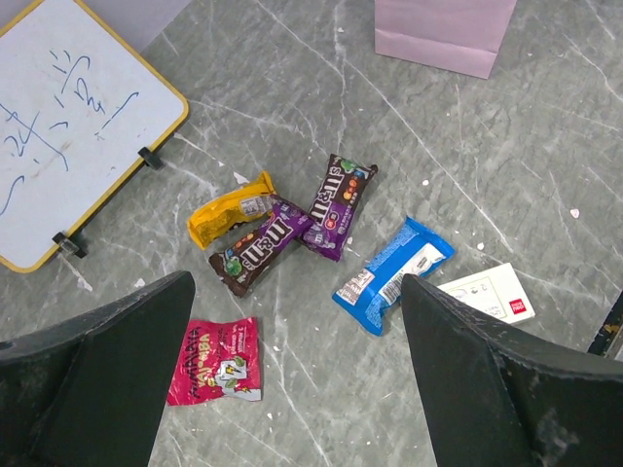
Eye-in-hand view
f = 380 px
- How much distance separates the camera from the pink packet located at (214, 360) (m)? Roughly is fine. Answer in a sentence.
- The pink packet located at (214, 360) lies at roughly 0.40 m from the camera.
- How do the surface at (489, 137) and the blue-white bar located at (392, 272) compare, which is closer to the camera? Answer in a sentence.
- Of the surface at (489, 137) and the blue-white bar located at (392, 272), the lower depth value goes to the blue-white bar located at (392, 272).
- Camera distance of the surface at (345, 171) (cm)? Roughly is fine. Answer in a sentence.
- The surface at (345, 171) lies at roughly 44 cm from the camera.
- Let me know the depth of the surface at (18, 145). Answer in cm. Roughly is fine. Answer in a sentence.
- From where the picture was taken, the surface at (18, 145) is about 45 cm away.
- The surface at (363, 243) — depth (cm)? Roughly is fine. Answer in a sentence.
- The surface at (363, 243) sits 43 cm from the camera.
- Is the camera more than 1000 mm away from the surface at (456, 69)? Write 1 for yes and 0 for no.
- 0
